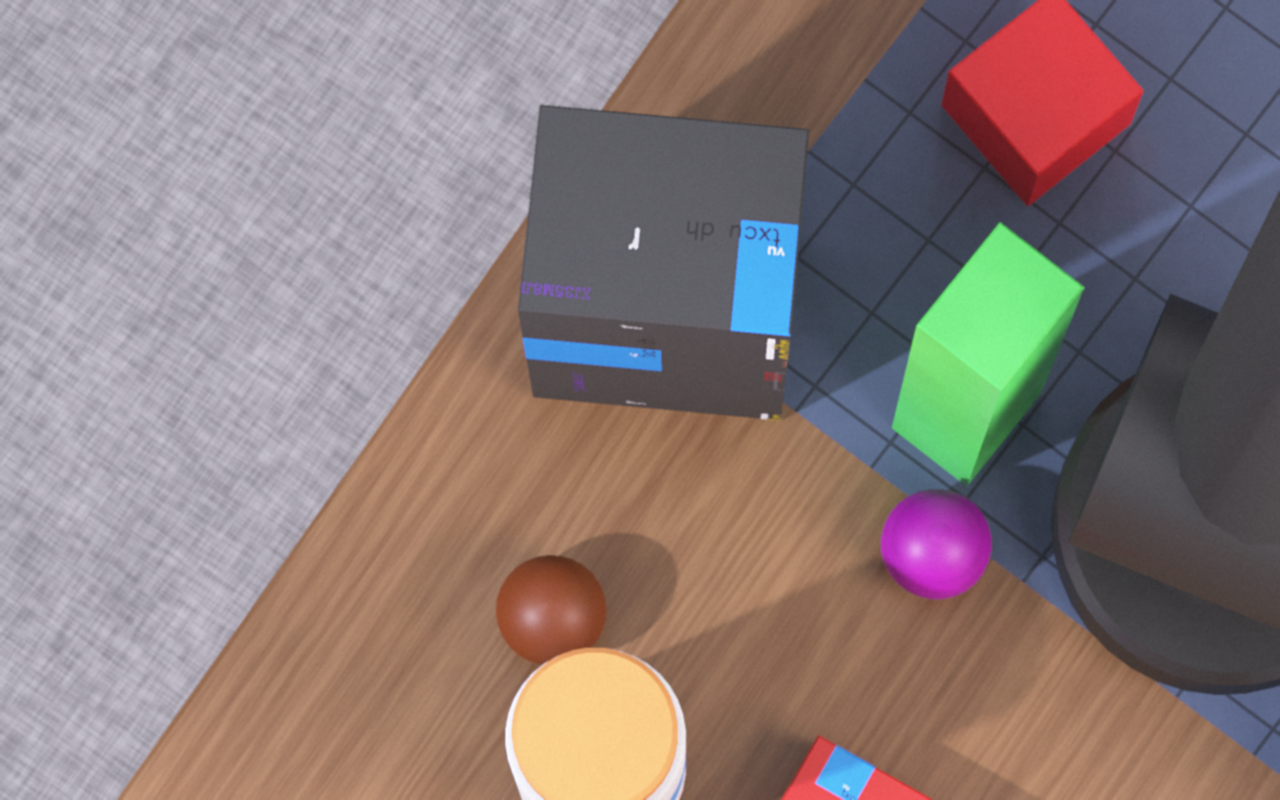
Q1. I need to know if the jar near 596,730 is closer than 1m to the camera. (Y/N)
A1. N.

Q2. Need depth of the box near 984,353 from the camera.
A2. Approximately 1.48m.

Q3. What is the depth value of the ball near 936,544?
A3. Approximately 1.61m.

